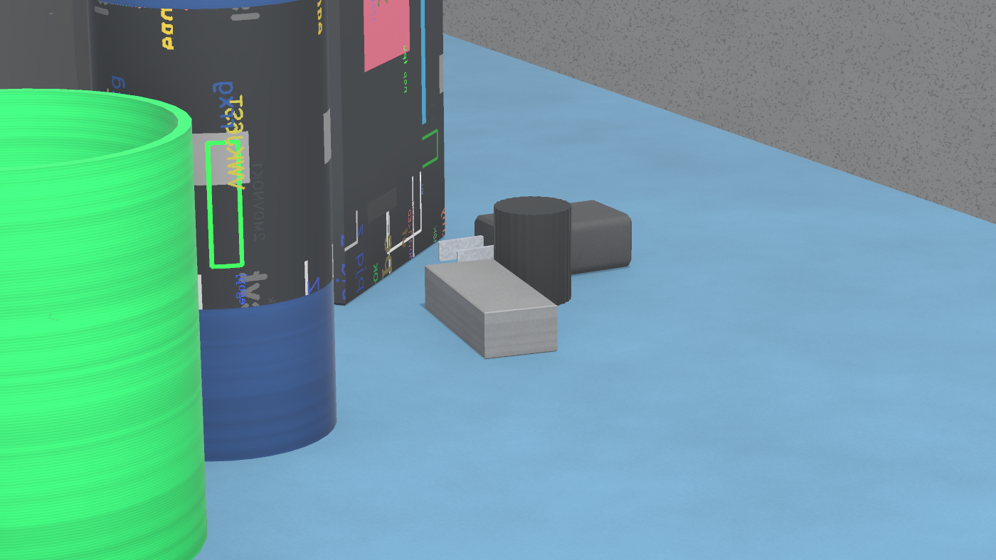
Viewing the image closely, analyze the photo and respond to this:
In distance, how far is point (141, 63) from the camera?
60.1 centimetres

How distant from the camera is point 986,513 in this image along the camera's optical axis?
58.9 centimetres

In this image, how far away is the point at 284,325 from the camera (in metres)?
0.623

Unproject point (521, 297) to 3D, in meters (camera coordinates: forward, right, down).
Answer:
(0.718, 0.007, 0.005)

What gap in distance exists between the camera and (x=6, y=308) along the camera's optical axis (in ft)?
1.689

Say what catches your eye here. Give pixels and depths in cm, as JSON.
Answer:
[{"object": "block", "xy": [491, 308], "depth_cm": 70.7}]

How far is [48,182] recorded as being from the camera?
0.511m

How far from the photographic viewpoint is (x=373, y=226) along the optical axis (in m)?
0.776

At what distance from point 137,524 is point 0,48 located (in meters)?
0.169

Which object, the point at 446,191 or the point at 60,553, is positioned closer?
the point at 60,553

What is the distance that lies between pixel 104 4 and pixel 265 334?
90 millimetres

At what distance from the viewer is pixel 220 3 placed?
1.952 feet

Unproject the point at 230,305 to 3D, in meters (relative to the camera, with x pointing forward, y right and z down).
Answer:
(0.615, -0.066, 0.006)

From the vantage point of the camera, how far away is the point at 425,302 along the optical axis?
2.506 feet

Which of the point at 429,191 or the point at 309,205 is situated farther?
the point at 429,191

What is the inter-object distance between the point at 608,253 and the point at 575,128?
21.9 centimetres

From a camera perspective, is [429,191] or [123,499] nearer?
[123,499]

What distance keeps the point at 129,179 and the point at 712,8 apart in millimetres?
2800
